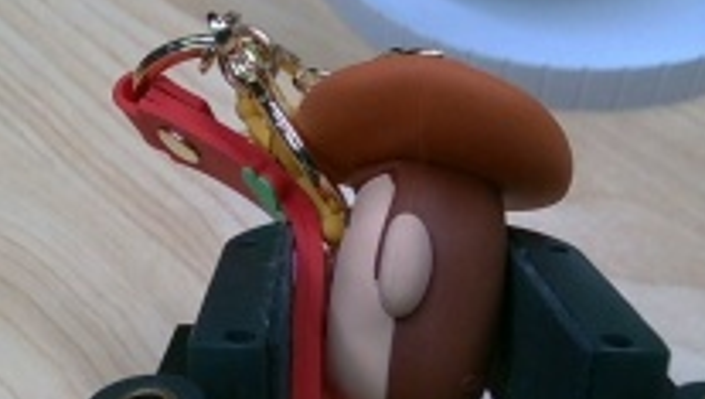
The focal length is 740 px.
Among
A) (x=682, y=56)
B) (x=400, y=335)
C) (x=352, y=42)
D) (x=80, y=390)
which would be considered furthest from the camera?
(x=352, y=42)

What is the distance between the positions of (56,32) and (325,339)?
7.36 inches

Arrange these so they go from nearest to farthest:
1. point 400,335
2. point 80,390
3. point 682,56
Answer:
point 400,335 → point 80,390 → point 682,56

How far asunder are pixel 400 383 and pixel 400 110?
32 mm

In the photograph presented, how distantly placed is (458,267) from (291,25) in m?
0.164

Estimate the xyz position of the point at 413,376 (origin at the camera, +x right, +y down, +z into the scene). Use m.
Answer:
(0.007, 0.021, 0.086)

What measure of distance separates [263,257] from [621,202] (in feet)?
0.413

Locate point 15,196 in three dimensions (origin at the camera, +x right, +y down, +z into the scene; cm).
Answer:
(-9.3, -0.1, 20.2)

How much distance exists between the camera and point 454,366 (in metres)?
0.086

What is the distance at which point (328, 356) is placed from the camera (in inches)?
3.59

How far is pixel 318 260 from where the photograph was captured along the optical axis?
9.6 cm

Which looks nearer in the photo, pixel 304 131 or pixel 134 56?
pixel 304 131

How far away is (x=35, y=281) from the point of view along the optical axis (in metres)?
0.185

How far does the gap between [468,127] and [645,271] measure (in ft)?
0.355

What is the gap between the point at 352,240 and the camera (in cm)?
9.1

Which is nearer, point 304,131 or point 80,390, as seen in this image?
point 304,131

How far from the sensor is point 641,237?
0.597 feet

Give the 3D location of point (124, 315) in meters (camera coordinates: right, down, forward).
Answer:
(-0.056, 0.028, 0.178)

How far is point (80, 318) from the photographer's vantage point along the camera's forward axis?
0.178 m

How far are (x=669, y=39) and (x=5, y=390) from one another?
190 mm

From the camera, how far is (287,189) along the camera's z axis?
9.9 cm

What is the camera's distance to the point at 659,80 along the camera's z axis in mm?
200
